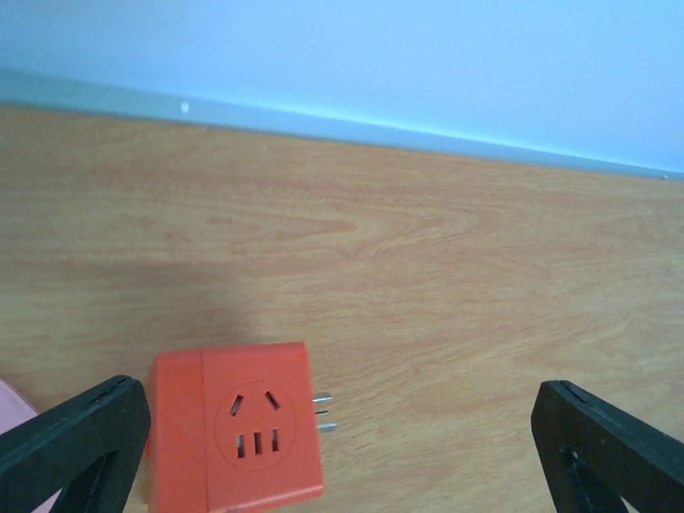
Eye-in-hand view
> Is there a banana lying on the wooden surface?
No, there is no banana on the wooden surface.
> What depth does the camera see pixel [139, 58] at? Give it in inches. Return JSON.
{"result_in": 9.2}
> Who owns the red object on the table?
I can't tell from the photo who owns it.
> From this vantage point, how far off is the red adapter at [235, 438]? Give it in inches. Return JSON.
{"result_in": 5.9}
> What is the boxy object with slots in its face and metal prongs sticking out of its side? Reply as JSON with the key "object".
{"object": "plug adapter"}
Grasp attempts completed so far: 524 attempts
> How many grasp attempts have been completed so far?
So far, 524 grasp attempts have been completed.
